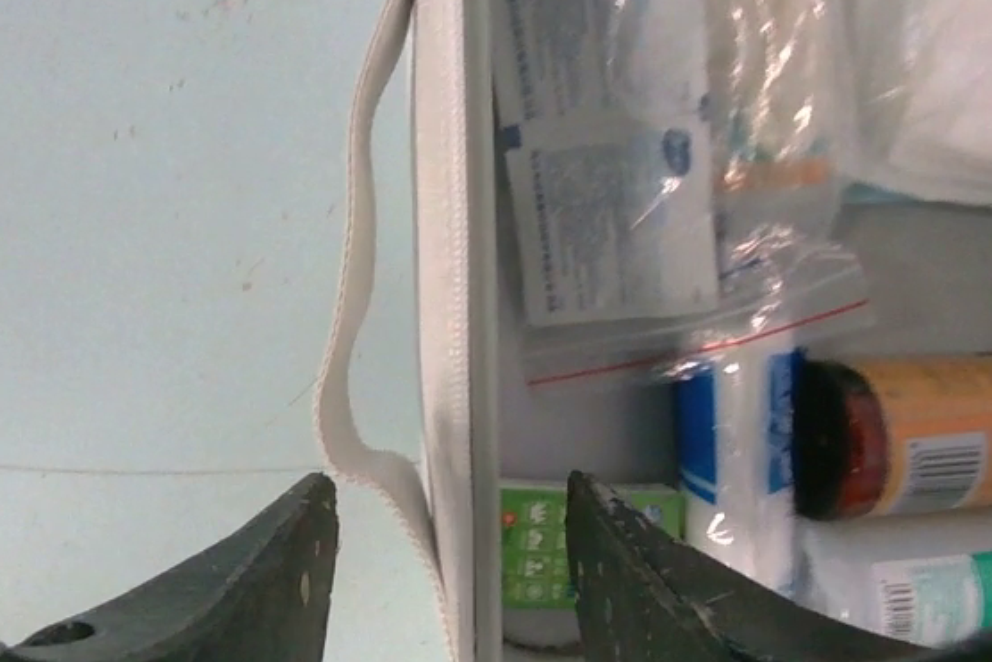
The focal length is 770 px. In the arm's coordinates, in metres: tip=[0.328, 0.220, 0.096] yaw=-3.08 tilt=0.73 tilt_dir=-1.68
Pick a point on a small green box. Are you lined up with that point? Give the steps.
Small green box: at (532, 514)
Where the gripper would land if it went straight down: (449, 489)
Gap right in the picture ≈ 0.031 m
Gap up in the picture ≈ -0.024 m
Picture right, in the arm's axes = (cos(yaw), sin(yaw)) = (cos(-3.08), sin(-3.08)) = (-0.998, -0.062)
Picture up, in the arm's axes = (-sin(yaw), cos(yaw)) = (0.062, -0.998)
Move = gap right * picture right + gap up * picture up = 0.031 * (-0.998, -0.062) + (-0.024) * (0.062, -0.998) = (-0.032, 0.022) m
New position = tip + move = (0.328, 0.220) + (-0.032, 0.022) = (0.296, 0.242) m
Distance to move = sqrt((-0.032)^2 + 0.022^2) = 0.039 m
Lined up (within 0.02 m)? 0.039 >= 0.02, so no
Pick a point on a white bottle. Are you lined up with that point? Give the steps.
White bottle: at (932, 577)
Where the gripper would land if it went straight down: (449, 489)
Gap right in the picture ≈ 0.136 m
Gap up in the picture ≈ -0.038 m
Picture right, in the arm's axes = (cos(yaw), sin(yaw)) = (cos(-3.08), sin(-3.08)) = (-0.998, -0.062)
Picture up, in the arm's axes = (-sin(yaw), cos(yaw)) = (0.062, -0.998)
Move = gap right * picture right + gap up * picture up = 0.136 * (-0.998, -0.062) + (-0.038) * (0.062, -0.998) = (-0.138, 0.029) m
New position = tip + move = (0.328, 0.220) + (-0.138, 0.029) = (0.190, 0.249) m
Distance to move = sqrt((-0.138)^2 + 0.029^2) = 0.141 m
Lined up (within 0.02 m)? 0.141 >= 0.02, so no
